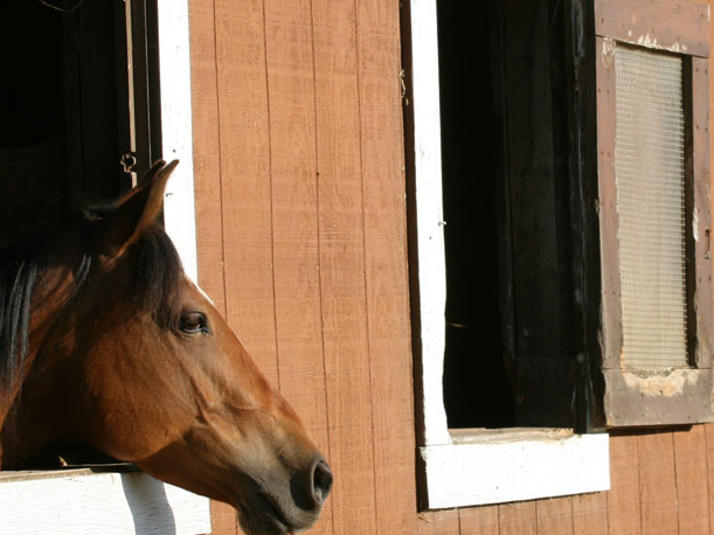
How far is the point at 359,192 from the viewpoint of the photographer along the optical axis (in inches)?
324

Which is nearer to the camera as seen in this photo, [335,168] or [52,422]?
[52,422]

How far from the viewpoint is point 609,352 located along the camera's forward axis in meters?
9.33

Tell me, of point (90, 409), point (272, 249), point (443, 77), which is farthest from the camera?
point (443, 77)

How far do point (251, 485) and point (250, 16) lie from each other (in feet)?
6.00

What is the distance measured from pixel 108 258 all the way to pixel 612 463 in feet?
11.2

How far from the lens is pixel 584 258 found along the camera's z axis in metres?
9.46

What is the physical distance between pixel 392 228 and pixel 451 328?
369 cm

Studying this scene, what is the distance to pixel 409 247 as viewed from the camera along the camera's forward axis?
8.48m

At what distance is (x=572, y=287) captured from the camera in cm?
954

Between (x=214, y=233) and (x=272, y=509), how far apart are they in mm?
1271

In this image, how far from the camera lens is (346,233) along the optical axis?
8.14m

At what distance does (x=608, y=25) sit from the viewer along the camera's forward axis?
31.2 feet

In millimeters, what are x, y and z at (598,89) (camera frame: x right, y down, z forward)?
(825, -607, 9400)

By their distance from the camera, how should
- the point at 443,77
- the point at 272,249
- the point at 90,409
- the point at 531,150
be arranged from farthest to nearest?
the point at 443,77 > the point at 531,150 > the point at 272,249 > the point at 90,409

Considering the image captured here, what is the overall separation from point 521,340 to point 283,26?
235cm

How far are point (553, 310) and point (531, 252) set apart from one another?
0.27 metres

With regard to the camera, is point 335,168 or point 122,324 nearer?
point 122,324

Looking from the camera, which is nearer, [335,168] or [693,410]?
[335,168]

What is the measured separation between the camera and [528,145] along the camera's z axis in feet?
32.4

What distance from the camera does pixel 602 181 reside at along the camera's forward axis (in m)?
9.43

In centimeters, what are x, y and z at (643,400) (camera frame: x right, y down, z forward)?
(99, 46, 955)

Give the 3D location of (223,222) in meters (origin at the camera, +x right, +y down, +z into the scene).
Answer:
(-0.36, -0.12, 7.47)
